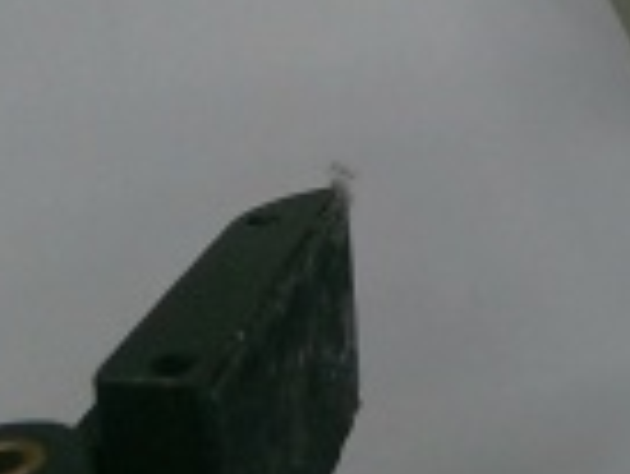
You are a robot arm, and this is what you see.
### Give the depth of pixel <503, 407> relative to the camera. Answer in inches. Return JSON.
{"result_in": 5.6}

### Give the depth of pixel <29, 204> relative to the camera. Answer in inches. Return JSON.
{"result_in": 6.9}

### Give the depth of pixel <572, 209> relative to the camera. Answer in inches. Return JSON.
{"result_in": 6.3}

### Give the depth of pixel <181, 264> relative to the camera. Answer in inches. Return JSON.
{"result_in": 6.4}

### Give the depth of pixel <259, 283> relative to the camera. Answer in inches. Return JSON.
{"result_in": 3.2}

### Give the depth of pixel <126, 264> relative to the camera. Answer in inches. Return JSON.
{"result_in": 6.5}

